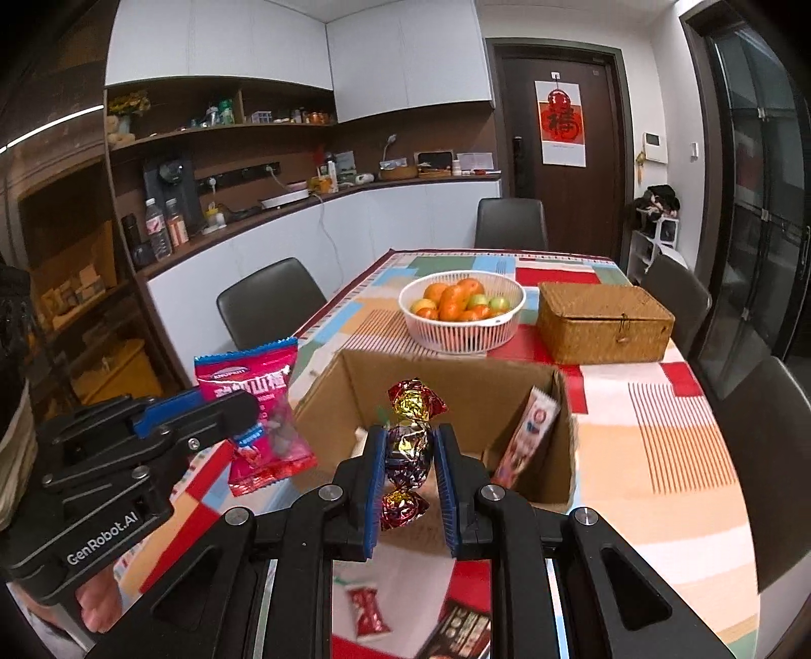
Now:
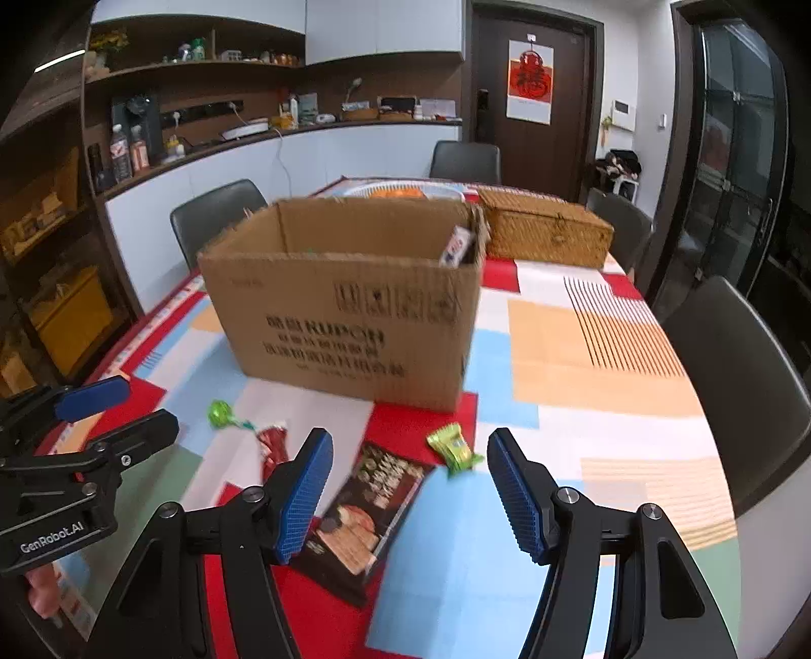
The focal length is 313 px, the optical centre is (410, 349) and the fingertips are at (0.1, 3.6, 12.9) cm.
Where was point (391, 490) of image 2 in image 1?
[473, 642]
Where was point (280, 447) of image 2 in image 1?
[372, 605]
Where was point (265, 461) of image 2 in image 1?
[359, 620]
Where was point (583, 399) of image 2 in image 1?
[643, 533]
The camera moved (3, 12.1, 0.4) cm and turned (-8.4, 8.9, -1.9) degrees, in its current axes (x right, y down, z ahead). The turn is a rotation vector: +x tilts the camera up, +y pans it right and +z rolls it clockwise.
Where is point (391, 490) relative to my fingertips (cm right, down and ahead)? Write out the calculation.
Same point in image 1: (473, 642)
Lens distortion: too large to triangulate
Depth ≈ 20.7 cm
Right of the camera ≈ -1.4 cm
Down from the camera ≈ 10.1 cm
From the fingertips = (right, down, depth) − fingertips = (-1.4, 10.1, 20.7) − (0.1, 3.6, 12.9) = (-1.5, 6.5, 7.8) cm
Between the fingers? no
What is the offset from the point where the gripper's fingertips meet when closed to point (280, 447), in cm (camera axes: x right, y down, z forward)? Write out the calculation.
Same point in image 1: (372, 605)
Lens distortion: too large to triangulate
Depth ≈ 23.1 cm
Right of the camera ≈ -10.6 cm
Down from the camera ≈ 8.0 cm
From the fingertips = (right, down, depth) − fingertips = (-10.6, 8.0, 23.1) − (0.1, 3.6, 12.9) = (-10.7, 4.4, 10.2) cm
Between the fingers? no
